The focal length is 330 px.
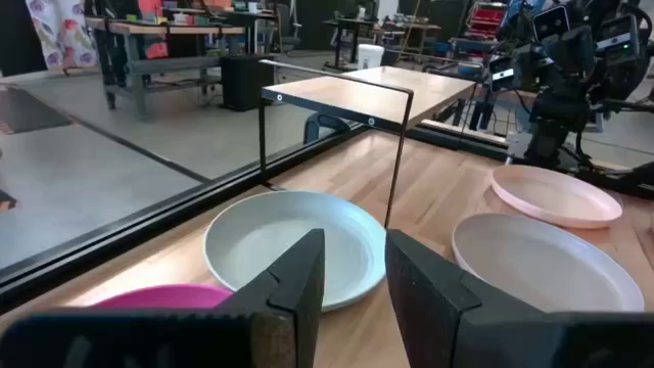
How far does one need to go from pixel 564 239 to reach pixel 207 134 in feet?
10.056

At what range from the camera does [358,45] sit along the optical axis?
5.013m

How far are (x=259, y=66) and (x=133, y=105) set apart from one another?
1451mm

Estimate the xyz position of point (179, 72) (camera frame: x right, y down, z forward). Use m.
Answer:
(-1.753, -1.341, 3.848)

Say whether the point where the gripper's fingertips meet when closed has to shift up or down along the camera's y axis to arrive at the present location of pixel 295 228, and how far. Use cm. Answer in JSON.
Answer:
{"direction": "down", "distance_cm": 3.2}

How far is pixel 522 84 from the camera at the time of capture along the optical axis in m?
0.505

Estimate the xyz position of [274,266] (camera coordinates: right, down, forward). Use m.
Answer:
(-0.013, 0.019, 0.077)

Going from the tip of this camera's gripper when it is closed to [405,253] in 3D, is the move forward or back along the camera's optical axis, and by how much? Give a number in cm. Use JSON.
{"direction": "back", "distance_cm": 2.4}

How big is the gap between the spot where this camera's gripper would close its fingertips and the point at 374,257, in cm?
25.3

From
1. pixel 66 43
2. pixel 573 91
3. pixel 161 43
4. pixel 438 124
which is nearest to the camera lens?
pixel 573 91

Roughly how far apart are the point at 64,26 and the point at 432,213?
18.595 ft

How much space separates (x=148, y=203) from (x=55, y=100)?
8.537 ft

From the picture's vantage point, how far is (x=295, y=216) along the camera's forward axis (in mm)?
426

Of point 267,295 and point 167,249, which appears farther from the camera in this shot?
point 167,249

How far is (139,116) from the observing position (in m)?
3.343

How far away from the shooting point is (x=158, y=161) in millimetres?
2479

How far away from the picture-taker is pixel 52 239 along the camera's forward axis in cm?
158.8

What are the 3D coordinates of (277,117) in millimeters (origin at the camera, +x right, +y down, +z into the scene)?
(-576, -776, 3689)

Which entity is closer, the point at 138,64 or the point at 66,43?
the point at 138,64

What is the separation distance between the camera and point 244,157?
266.5 cm

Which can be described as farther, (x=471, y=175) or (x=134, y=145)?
(x=134, y=145)

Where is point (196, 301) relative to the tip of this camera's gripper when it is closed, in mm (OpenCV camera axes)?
(-121, 77, 167)

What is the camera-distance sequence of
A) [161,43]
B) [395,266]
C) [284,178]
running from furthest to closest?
1. [161,43]
2. [284,178]
3. [395,266]

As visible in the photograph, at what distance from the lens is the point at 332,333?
11.11 inches

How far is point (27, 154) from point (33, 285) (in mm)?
2848

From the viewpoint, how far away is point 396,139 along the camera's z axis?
760 mm

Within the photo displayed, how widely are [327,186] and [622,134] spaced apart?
178.36 inches
